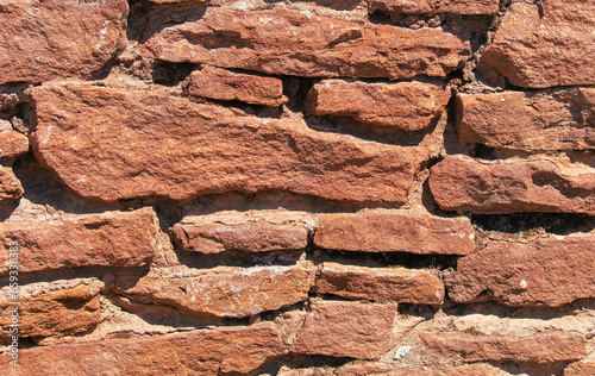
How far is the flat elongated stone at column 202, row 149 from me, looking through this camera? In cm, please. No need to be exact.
86cm
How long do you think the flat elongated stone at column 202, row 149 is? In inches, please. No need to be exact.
19in
